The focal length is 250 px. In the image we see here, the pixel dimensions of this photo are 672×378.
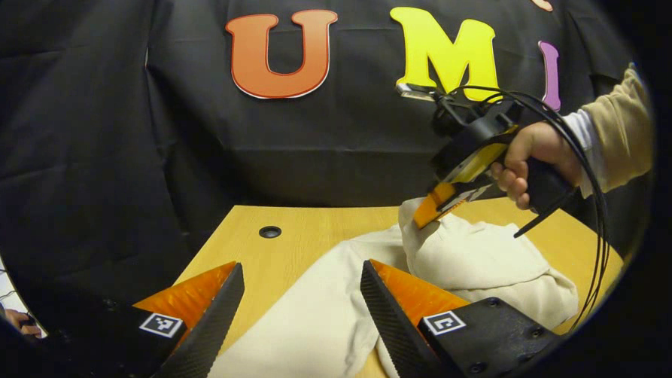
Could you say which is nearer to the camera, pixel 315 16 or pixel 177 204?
pixel 315 16

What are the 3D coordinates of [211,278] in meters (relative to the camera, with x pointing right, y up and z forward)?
(-0.067, -0.059, 0.114)

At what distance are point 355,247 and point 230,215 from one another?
14.61 inches

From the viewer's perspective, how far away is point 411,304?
0.319 feet

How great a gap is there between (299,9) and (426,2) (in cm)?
35.5

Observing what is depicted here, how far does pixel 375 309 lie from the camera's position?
11.8cm

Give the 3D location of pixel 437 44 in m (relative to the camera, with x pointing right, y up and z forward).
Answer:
(0.279, 0.409, 0.475)

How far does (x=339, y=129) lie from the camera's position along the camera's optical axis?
0.580m

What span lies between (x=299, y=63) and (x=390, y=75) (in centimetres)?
22.8

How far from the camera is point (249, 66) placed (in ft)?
1.674

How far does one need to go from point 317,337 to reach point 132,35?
92.7 centimetres

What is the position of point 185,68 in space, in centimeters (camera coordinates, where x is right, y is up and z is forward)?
(-39.7, 36.2, 47.6)

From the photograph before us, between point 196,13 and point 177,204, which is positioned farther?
point 177,204

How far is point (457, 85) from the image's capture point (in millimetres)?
516

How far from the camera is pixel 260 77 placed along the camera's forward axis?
0.523 m

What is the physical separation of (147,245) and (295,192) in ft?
1.828

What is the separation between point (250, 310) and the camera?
32.8 cm

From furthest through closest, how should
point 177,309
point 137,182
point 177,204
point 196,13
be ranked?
point 177,204 → point 137,182 → point 196,13 → point 177,309

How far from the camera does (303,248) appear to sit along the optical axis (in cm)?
50.4

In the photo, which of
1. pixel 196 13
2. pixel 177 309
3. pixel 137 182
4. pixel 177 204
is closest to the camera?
pixel 177 309

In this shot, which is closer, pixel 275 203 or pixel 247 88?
pixel 247 88

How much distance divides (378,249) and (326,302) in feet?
0.566

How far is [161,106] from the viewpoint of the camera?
514 mm
